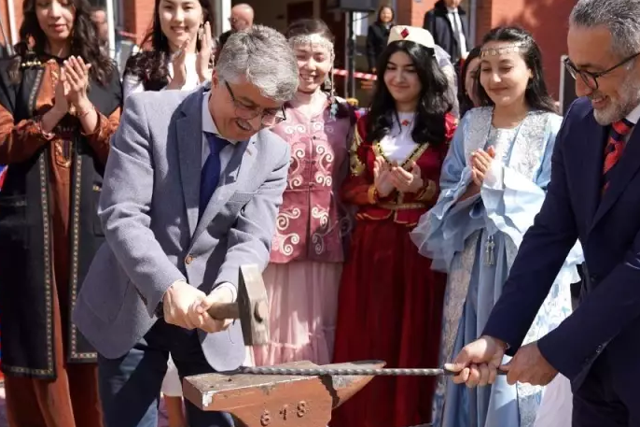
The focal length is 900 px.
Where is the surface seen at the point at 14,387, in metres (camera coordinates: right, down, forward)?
(-1.25, 0.72, 3.80)

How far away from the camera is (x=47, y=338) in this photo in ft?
11.9

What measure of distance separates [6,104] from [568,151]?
222 centimetres

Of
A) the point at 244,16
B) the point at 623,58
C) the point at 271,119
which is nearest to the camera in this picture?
the point at 623,58

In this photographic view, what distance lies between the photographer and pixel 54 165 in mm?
3585

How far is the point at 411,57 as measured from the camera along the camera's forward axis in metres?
3.72

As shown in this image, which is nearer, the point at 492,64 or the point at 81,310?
the point at 81,310

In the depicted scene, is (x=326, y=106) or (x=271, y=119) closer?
(x=271, y=119)

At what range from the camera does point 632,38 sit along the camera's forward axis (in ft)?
6.74

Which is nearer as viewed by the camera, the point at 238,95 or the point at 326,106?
the point at 238,95

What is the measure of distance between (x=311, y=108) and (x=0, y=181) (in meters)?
1.87

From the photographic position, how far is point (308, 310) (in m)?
3.85

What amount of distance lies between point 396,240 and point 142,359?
1.37 m

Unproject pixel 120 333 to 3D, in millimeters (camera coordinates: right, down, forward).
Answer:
(-560, 339, 2599)

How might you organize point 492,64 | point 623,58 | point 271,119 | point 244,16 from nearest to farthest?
point 623,58, point 271,119, point 492,64, point 244,16

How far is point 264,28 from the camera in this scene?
250cm

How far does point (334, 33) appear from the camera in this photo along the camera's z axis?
1307 centimetres

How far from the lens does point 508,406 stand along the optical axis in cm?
340

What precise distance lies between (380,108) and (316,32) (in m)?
0.42

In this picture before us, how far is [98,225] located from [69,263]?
19 cm

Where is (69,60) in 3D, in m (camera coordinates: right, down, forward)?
(-0.88, -0.54, 3.34)

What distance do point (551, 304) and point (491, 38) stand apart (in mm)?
1050

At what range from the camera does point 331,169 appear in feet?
12.5
